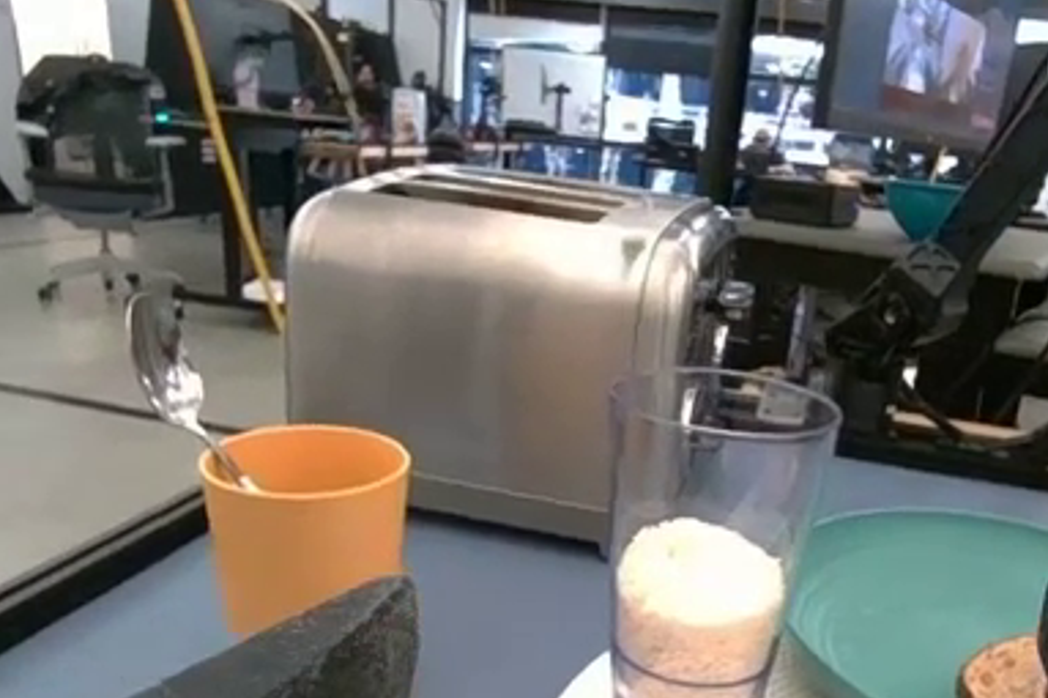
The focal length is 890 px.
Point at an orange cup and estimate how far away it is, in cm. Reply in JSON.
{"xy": [305, 535], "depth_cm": 33.9}
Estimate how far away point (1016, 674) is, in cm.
41.1
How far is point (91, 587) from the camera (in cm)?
43.7
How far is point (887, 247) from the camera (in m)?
1.052
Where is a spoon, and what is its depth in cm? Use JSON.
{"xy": [171, 381], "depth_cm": 34.3}
